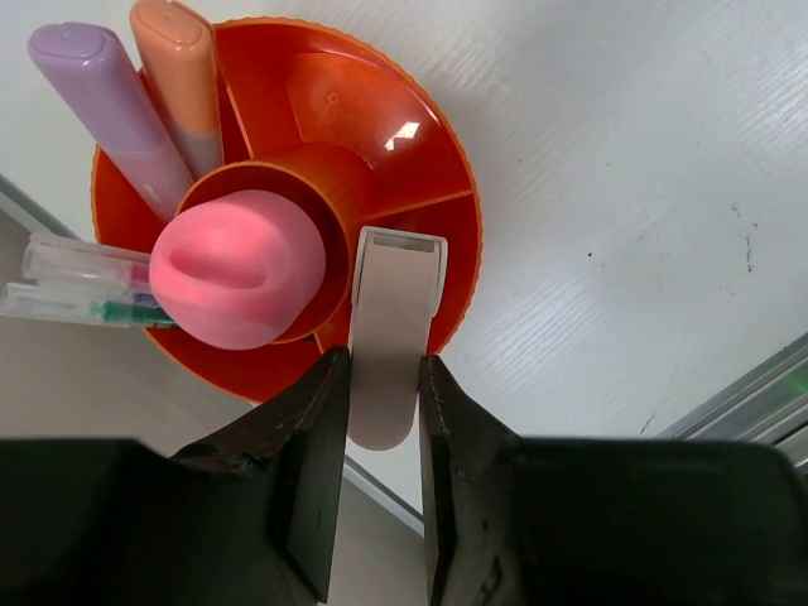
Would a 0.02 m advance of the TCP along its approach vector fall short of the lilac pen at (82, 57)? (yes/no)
yes
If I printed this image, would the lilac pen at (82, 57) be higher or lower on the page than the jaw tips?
higher
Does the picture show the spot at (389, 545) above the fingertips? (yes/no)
no
